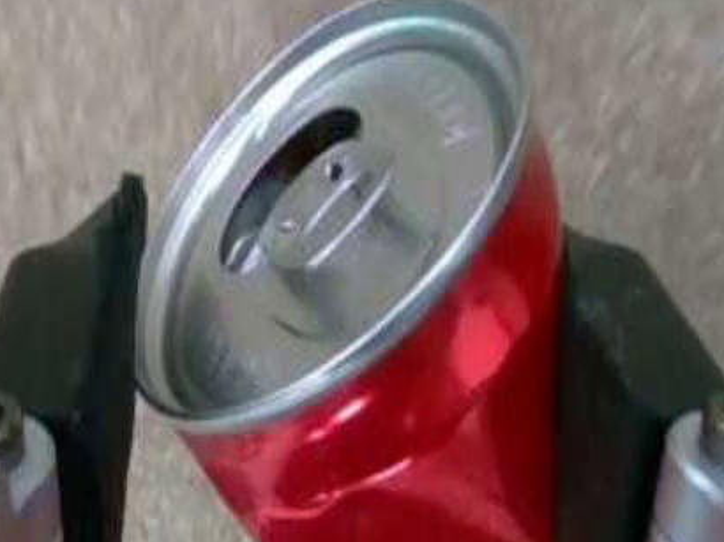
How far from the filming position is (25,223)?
239 mm

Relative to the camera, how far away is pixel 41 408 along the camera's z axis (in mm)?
87

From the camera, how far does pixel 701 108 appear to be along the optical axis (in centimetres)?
23.6

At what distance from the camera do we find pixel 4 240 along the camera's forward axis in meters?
0.24

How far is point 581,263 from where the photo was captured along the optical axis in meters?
0.12

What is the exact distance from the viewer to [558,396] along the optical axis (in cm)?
11.5

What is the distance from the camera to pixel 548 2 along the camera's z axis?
0.759ft

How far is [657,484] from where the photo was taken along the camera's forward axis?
3.74 inches

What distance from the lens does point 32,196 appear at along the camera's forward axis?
238 millimetres
